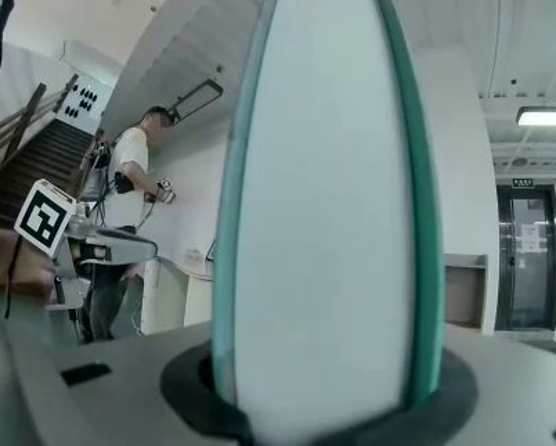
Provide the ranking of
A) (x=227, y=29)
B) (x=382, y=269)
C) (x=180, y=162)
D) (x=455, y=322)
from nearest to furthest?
(x=382, y=269) < (x=455, y=322) < (x=227, y=29) < (x=180, y=162)

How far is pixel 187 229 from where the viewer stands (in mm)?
2462

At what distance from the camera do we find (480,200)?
0.743 metres

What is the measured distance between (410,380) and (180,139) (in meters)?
4.142

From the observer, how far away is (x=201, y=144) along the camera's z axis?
282.0 centimetres

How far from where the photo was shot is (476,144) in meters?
0.778

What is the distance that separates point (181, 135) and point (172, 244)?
6.288ft

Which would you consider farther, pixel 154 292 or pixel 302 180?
pixel 154 292

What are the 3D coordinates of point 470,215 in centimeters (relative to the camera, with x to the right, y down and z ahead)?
(95.2, -2.1, 77.0)

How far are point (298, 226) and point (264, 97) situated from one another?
5.1cm

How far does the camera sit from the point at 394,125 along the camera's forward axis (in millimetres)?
60

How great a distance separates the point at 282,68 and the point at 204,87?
209.8 cm

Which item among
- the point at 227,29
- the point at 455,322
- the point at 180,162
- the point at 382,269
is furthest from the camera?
the point at 180,162

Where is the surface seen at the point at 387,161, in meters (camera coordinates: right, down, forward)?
(0.035, -0.020, 0.059)

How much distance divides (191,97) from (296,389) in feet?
7.778

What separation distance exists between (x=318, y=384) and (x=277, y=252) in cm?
4.4

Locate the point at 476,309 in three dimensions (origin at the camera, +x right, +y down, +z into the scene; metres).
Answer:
(0.881, 0.427, 0.662)

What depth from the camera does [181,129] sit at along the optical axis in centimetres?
318.9

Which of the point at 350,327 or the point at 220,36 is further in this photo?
the point at 220,36

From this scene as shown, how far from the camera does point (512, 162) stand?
66.90 inches

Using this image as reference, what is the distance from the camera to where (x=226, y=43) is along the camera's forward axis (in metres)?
1.507

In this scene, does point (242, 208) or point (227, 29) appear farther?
point (227, 29)

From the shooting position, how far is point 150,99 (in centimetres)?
244.2
